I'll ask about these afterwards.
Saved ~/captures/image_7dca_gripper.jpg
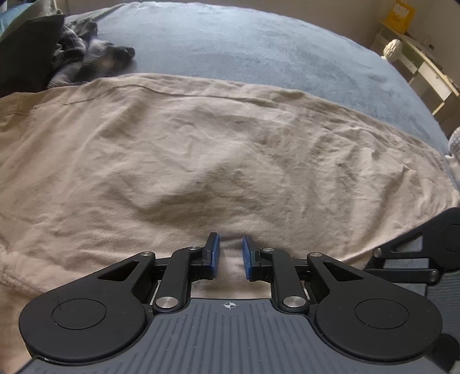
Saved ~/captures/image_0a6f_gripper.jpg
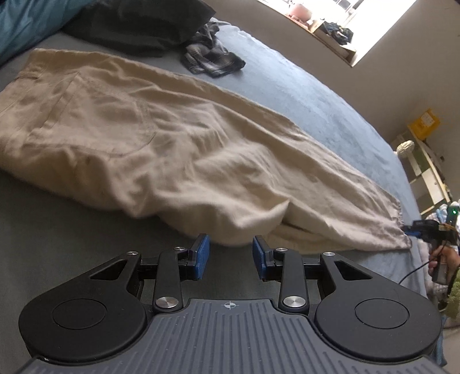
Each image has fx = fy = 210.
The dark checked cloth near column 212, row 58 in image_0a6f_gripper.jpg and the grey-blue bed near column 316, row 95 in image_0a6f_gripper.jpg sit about 385 mm from each other.
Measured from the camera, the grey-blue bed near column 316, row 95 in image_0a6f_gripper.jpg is 617 mm away.
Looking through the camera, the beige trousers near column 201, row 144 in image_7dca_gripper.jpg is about 201 mm away.
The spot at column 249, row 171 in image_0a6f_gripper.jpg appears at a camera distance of 254 mm.
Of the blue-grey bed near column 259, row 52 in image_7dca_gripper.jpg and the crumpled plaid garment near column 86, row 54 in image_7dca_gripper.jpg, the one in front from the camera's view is the crumpled plaid garment.
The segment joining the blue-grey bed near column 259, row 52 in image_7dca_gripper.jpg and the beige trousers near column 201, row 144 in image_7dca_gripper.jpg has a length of 254 mm.
